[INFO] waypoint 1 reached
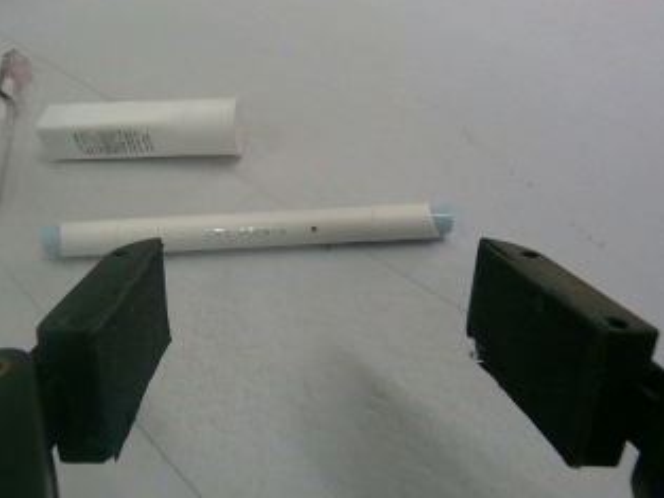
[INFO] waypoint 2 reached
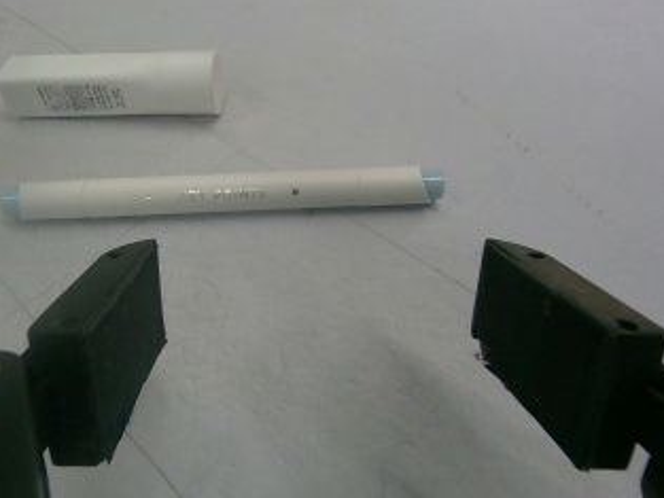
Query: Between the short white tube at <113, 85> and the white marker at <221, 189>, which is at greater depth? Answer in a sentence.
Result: In terms of distance to the camera, between the short white tube at <113, 85> and the white marker at <221, 189> the larger belongs to the short white tube.
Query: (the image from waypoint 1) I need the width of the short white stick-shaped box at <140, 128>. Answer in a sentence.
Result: Side to side, the width of the short white stick-shaped box at <140, 128> is about 23 mm.
